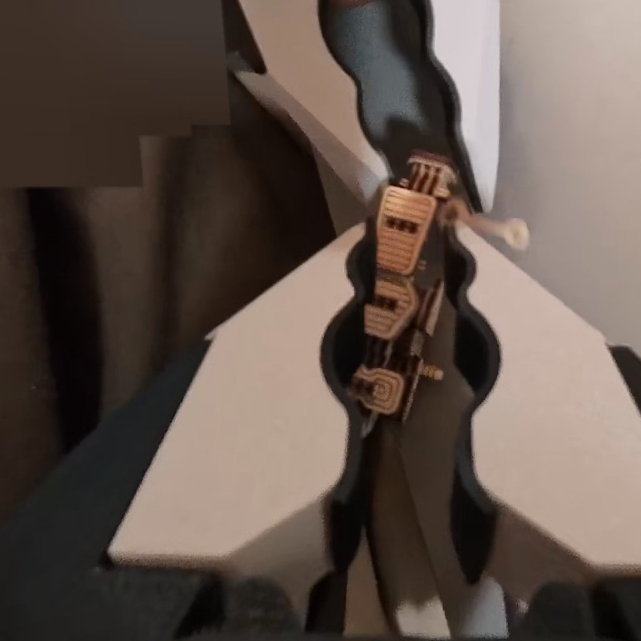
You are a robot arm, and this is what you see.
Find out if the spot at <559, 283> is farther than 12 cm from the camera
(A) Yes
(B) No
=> A
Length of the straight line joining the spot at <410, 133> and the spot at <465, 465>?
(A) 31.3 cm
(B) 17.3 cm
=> B
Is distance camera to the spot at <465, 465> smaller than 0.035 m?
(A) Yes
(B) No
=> B
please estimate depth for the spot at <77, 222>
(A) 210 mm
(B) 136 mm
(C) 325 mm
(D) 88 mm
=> A
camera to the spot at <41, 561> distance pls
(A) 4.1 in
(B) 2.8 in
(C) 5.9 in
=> B
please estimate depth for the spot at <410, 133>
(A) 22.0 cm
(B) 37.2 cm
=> A
